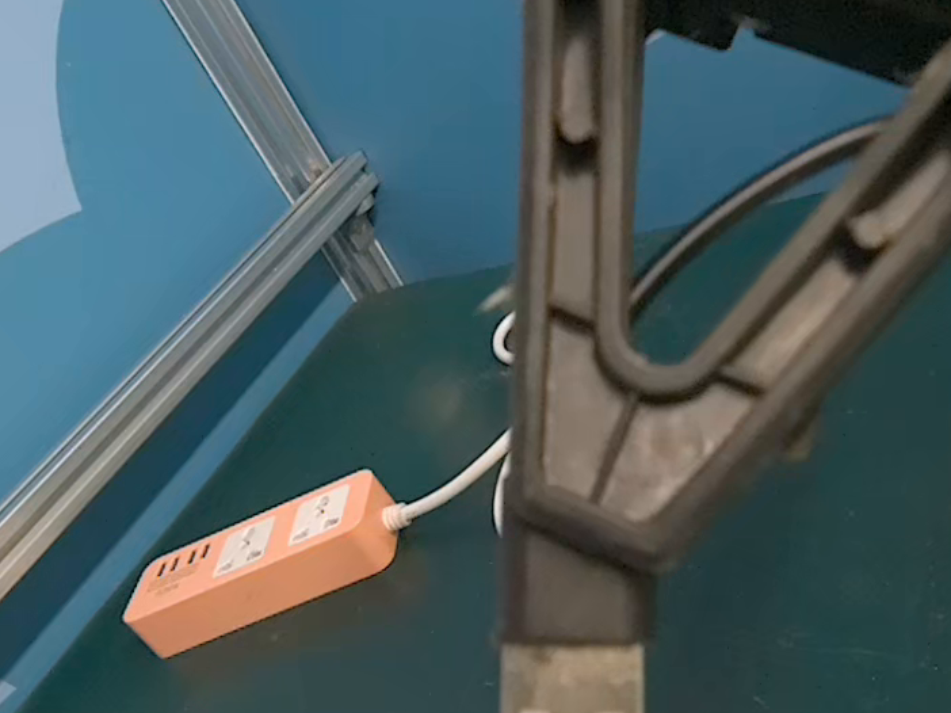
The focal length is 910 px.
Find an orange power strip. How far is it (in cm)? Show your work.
Position in the image: (317, 542)
Edge pixels: (126, 624), (384, 515)
Span in the image = √((384 - 126)² + (624 - 515)²) = 280 px
Physical span ≈ 15.2 cm
Distance from the camera = focal length × physical span / span in the image = 910 × 15.2 / 280 = 49.4 cm
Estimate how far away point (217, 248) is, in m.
0.681
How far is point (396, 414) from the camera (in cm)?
57.4
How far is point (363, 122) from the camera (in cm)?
70.3
